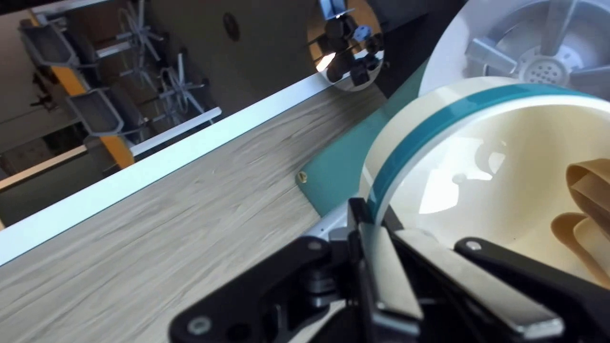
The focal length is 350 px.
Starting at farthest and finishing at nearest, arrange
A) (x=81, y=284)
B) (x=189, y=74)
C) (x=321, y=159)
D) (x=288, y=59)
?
(x=189, y=74) > (x=288, y=59) > (x=321, y=159) > (x=81, y=284)

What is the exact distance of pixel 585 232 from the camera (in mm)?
165

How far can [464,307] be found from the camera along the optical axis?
3.50 inches

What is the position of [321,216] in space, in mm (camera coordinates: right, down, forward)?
(70, 195, 1595)

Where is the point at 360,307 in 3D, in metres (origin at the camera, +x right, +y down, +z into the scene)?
(0.014, 0.036, 0.093)

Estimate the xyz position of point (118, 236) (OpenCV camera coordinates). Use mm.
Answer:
(-682, 230, 1271)

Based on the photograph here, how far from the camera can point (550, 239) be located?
7.16 inches

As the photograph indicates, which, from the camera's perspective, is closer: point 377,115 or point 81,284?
point 81,284

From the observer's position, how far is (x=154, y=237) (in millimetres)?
1315

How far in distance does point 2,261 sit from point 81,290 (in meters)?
0.251

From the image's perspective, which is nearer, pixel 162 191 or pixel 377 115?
pixel 162 191

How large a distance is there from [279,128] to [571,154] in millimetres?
1595

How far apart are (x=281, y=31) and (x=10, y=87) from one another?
2.773 metres

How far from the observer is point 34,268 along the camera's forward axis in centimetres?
114.1

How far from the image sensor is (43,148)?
130.14 inches

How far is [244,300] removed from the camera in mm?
87

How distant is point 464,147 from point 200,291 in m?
1.298

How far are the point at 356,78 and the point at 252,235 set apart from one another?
865 mm

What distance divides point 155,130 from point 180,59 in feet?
2.798

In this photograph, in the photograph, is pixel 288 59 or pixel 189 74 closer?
pixel 288 59

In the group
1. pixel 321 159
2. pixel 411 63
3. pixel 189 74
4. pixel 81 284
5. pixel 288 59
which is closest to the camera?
pixel 81 284

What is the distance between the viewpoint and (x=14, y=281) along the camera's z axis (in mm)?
1110

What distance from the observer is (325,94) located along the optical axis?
193.2 centimetres
